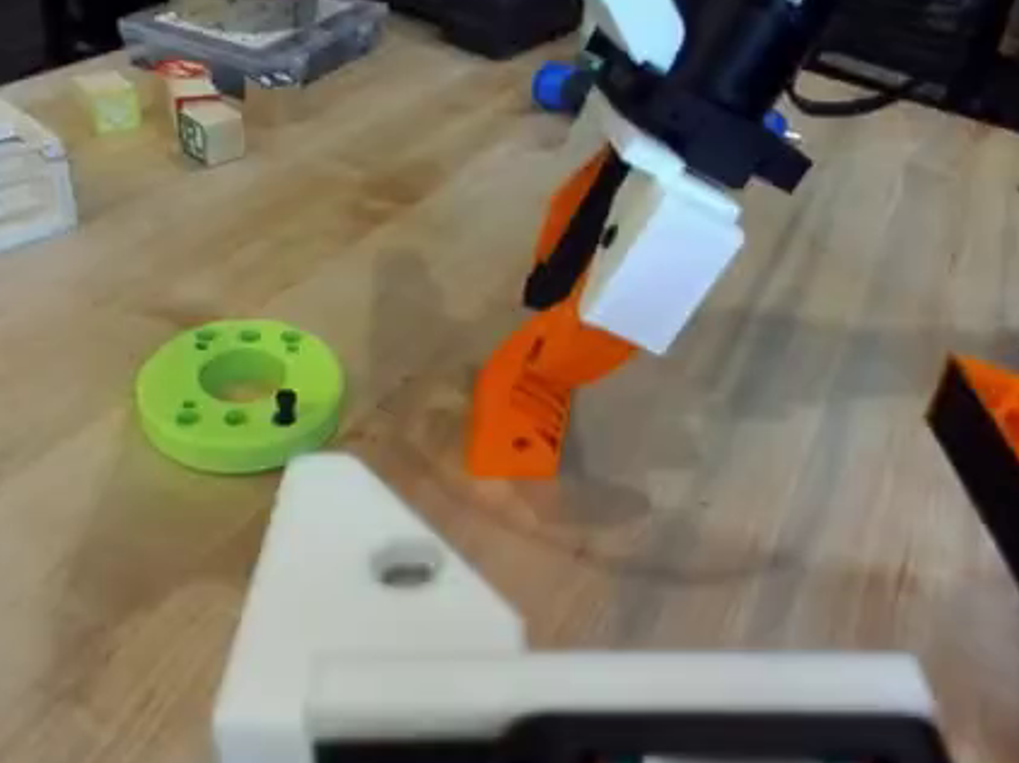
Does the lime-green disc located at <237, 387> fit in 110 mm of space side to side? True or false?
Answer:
True
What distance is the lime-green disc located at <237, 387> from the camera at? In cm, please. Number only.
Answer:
40.8
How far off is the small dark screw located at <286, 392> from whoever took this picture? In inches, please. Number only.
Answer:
14.7
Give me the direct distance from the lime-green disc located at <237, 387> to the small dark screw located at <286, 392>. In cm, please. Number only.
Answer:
4.7
